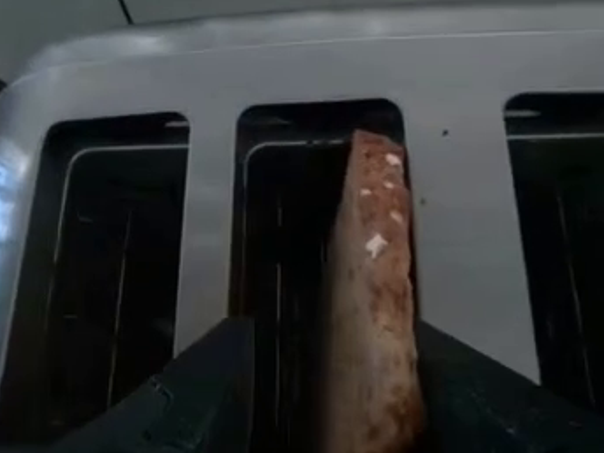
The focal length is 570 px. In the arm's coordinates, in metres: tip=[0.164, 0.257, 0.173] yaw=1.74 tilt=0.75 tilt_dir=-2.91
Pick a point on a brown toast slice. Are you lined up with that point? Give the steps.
Brown toast slice: at (373, 223)
Going straight down, the gripper lands at: (331, 345)
Gap right in the image: about 0.007 m
Gap up in the image: about 0.015 m
Image right, in the arm's axes = (cos(yaw), sin(yaw)) = (cos(1.74), sin(1.74)) = (-0.168, 0.986)
Image up, in the arm's axes = (-sin(yaw), cos(yaw)) = (-0.986, -0.168)
Move = gap right * image right + gap up * image up = 0.007 * (-0.168, 0.986) + 0.015 * (-0.986, -0.168) = (-0.016, 0.004) m
New position = tip + move = (0.164, 0.257) + (-0.016, 0.004) = (0.148, 0.261) m
Length of the move = sqrt((-0.016)^2 + 0.004^2) = 0.016 m
Lined up (within 0.02 m)? 0.016 < 0.02, so yes
